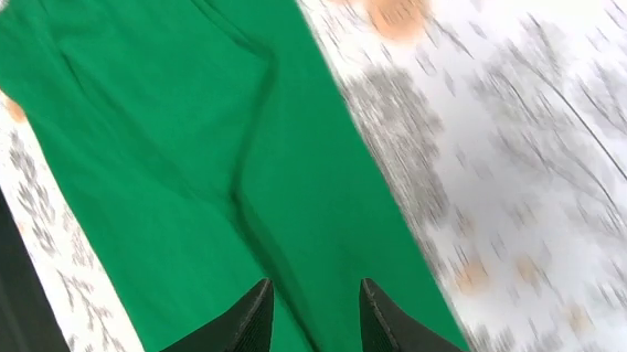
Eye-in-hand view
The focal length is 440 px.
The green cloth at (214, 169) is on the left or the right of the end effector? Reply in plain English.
With the gripper as reference, the green cloth at (214, 169) sits to the left.
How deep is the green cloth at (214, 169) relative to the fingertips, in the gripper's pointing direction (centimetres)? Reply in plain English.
Looking down the gripper's axis, the fingertips are behind the green cloth at (214, 169) by 10.9 cm.
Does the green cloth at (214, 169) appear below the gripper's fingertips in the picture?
No.
